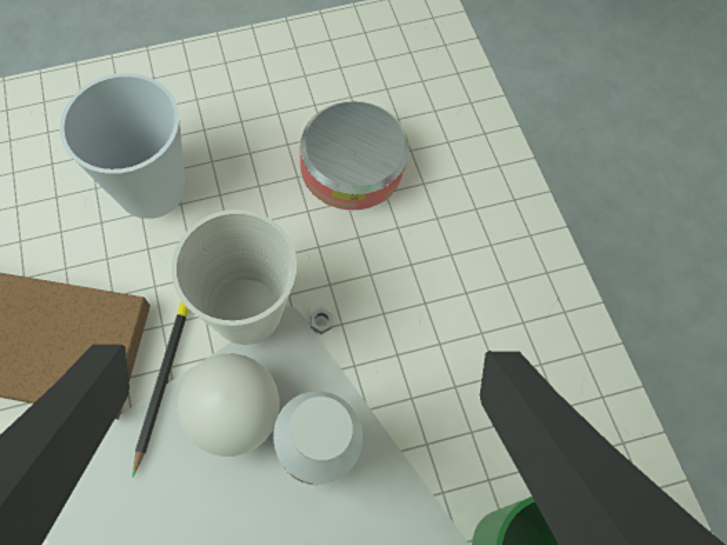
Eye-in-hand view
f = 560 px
### Report the depth value at the nut at column 322, row 313.
414 millimeters from the camera.

### I want the one farther from the camera, the box at column 21, row 333 or the bottle at column 317, row 438.
I think the box.

### If you measured from the camera, would the ball at column 228, row 404 or the pencil at column 160, row 387 be closer?
That would be the ball.

### Compute the depth of pixel column 111, row 436 in camera coordinates.
The camera is 367 millimeters from pixel column 111, row 436.

